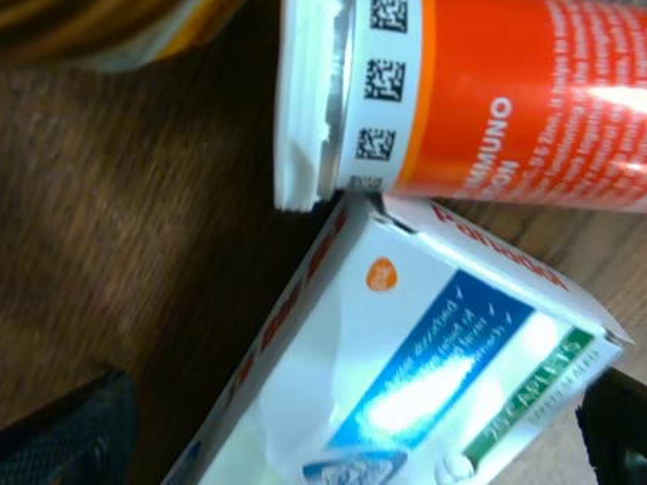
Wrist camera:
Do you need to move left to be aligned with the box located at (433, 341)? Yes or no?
No.
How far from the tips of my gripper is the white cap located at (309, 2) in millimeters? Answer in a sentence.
From the end effector fingertips to the white cap located at (309, 2) it is 74 mm.
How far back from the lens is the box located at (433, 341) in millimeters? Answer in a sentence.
The image puts the box located at (433, 341) at a depth of 72 mm.
